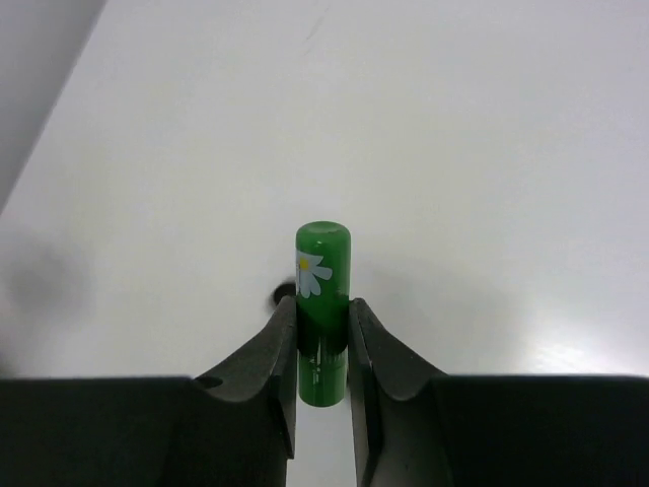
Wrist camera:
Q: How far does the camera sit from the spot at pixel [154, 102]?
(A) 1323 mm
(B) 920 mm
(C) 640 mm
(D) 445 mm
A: (D) 445 mm
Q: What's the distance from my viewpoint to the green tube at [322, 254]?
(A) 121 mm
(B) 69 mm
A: (A) 121 mm
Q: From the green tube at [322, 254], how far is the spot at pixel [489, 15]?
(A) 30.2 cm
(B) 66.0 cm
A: (A) 30.2 cm
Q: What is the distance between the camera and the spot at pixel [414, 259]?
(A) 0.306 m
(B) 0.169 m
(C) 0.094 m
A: (A) 0.306 m
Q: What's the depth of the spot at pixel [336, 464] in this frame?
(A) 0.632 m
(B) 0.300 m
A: (B) 0.300 m
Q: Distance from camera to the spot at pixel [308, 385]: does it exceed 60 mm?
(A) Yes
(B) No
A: (A) Yes
